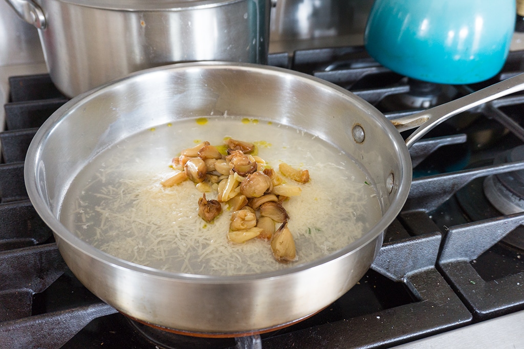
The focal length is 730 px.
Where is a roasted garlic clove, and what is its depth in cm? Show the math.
Location: (283, 244)
Opposite edges: (281, 225), (285, 261)
Apparent size = sqrt((285 - 281)**2 + (261 - 225)**2) = 36 px
Physical size ~ 2.5 cm
Distance from the camera = focal length * physical size / apparent size = 730 * 2.5 / 36 = 50.7 cm
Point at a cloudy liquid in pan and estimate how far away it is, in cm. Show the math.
Location: (173, 211)
Opposite edges: (63, 203), (377, 198)
Apparent size = sqrt((377 - 63)**2 + (203 - 198)**2) = 314 px
Physical size ~ 24.4 cm
Distance from the camera = focal length * physical size / apparent size = 730 * 24.4 / 314 = 56.7 cm
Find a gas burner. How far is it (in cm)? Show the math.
Location: (420, 94)
Opposite edges: (399, 98), (441, 91)
Apparent size = sqrt((441 - 399)**2 + (98 - 91)**2) = 43 px
Physical size ~ 4.3 cm
Distance from the camera = focal length * physical size / apparent size = 730 * 4.3 / 43 = 73.0 cm
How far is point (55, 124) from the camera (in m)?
0.548
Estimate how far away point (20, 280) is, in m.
0.507
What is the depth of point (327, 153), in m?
0.633
